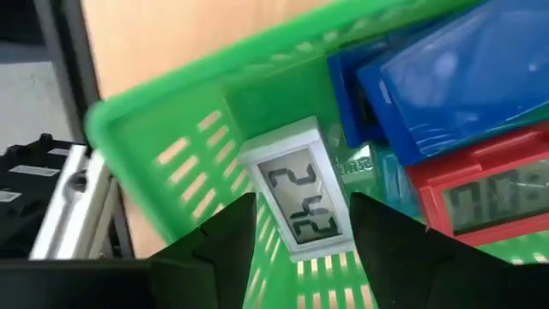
<question>I need to know which of the green basket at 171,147 and the small white clock is closer to the gripper fingertips.
A) the green basket B) the small white clock</question>
<answer>B</answer>
<question>In the wrist view, how should the gripper be shifted to sit in line with the red flat block at 480,197?
A) right: 2.2 in; up: 0.5 in B) left: 2.2 in; up: 0.5 in</question>
<answer>A</answer>
<question>How much must you move, and which ways, to put your fingers on the blue flat block at 464,77?
A) left: 1.5 in; down: 2.0 in; back: 0.8 in B) left: 1.5 in; up: 2.0 in; back: 0.8 in C) right: 1.5 in; down: 2.0 in; back: 0.8 in D) right: 1.5 in; up: 2.0 in; back: 0.8 in</question>
<answer>D</answer>
<question>Estimate the distance between the camera and the red flat block at 480,197.
A) 3.5 in B) 12.6 in C) 6.7 in</question>
<answer>A</answer>
